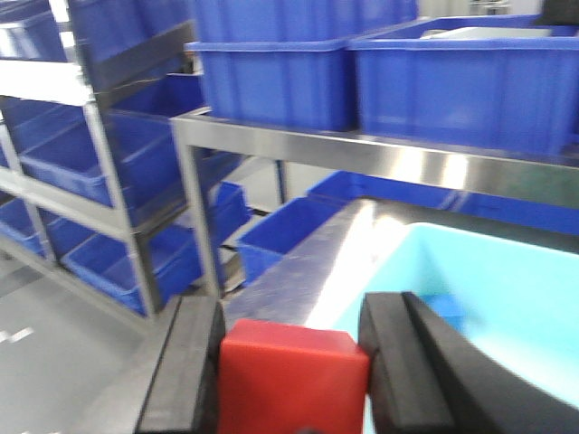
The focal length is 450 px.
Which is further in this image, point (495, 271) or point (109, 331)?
point (109, 331)

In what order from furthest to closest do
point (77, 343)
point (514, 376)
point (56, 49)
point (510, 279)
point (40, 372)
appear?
point (77, 343), point (40, 372), point (56, 49), point (510, 279), point (514, 376)

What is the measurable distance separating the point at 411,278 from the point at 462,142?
339 mm

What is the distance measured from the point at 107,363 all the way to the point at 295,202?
86.8 centimetres

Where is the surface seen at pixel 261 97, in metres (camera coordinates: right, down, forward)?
(-0.056, -0.208, 0.897)

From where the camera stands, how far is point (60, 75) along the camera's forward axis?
1.183 m

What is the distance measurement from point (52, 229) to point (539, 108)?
1.714 metres

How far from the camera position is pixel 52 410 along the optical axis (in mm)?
1380

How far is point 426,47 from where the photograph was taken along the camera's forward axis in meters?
0.690

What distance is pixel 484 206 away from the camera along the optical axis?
1247 mm

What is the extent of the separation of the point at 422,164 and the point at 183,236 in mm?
1086

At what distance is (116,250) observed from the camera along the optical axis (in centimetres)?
179.1

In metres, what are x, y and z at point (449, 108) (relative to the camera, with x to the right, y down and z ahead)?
(0.254, -0.148, 0.715)

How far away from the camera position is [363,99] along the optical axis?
788mm

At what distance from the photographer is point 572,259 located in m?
0.401

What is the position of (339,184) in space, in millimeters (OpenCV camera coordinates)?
(174, -55, 1537)

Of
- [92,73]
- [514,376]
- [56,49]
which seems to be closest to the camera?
[514,376]

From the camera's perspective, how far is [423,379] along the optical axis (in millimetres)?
82

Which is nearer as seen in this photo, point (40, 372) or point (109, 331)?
point (40, 372)

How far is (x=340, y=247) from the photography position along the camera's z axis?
0.645m

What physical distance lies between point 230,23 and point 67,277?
1.303 metres

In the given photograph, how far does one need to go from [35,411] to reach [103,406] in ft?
5.318
